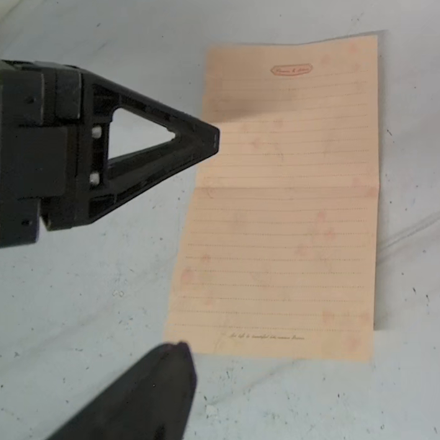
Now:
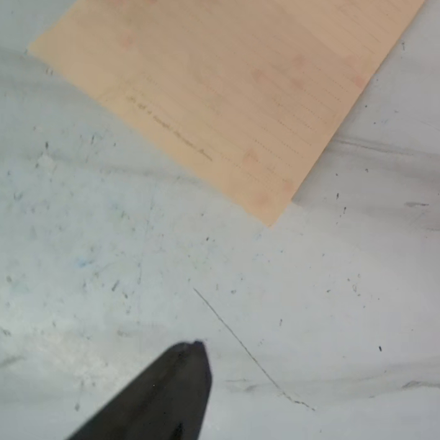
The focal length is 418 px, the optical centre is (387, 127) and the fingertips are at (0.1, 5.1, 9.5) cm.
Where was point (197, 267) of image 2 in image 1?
[344, 423]
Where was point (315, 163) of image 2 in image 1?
[375, 283]
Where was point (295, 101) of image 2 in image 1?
[334, 247]
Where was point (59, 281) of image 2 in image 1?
out of view
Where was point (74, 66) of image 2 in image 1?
[191, 340]
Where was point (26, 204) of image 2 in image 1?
out of view
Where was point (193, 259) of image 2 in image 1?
[338, 418]
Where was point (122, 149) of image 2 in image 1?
[249, 368]
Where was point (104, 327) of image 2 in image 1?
out of view
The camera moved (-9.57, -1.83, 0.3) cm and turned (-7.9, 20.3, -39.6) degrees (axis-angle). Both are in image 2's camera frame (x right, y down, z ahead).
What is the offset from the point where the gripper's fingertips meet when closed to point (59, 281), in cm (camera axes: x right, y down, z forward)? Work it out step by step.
Match in image 1: out of view, so can't triangulate
Estimated depth ~ 20.8 cm
Right of the camera ~ -16.4 cm
Down from the camera ~ 7.1 cm
Offset = (right, down, depth) - fingertips = (-16.4, 7.1, 20.8) - (0.1, 5.1, 9.5) = (-16.5, 2.0, 11.3) cm
If I closed now, would that point be between the fingertips? no
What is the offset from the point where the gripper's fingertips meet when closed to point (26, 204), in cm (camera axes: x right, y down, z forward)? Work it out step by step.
Match in image 1: out of view, so can't triangulate
Estimated depth ~ 20.5 cm
Right of the camera ~ -17.8 cm
Down from the camera ~ 3.5 cm
Offset = (right, down, depth) - fingertips = (-17.8, 3.5, 20.5) - (0.1, 5.1, 9.5) = (-17.9, -1.6, 11.0) cm
If I closed now, would that point be between the fingertips? no
